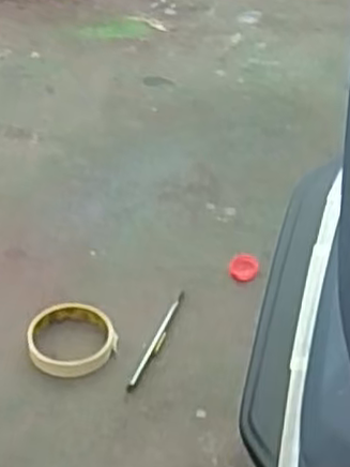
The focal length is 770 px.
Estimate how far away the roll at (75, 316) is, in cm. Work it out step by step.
Edge pixels: (26, 339), (118, 339)
Real span parallel to the image plane ≈ 9.4 cm
Span in pixels = 118 - 26 = 92 px
Distance from the camera = focal length · real span / span in pixels = 770 · 9.4 / 92 = 78.7 cm
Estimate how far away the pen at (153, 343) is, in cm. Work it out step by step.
Edge pixels: (184, 293), (129, 393)
Real span parallel to the image plane ≈ 11.8 cm
Span in pixels = √((184 - 129)² + (393 - 293)²) = 114 px
Distance from the camera = focal length · real span / span in pixels = 770 · 11.8 / 114 = 79.7 cm
